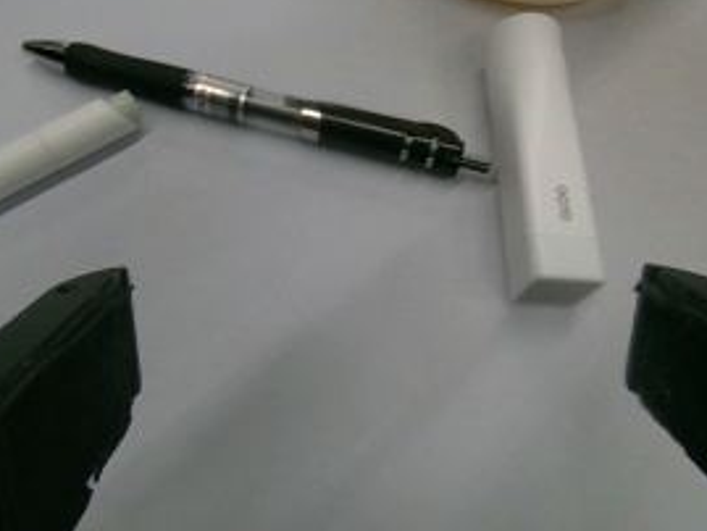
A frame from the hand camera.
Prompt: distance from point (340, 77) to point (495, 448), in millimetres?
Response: approximately 124 mm

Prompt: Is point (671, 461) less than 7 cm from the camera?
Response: nope

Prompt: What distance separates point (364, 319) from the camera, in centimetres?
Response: approximately 15.4 cm

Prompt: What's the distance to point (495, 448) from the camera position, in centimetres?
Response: approximately 14.4 cm

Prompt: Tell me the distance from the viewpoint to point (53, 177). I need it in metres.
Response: approximately 0.160 m

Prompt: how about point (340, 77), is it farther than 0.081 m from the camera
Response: yep

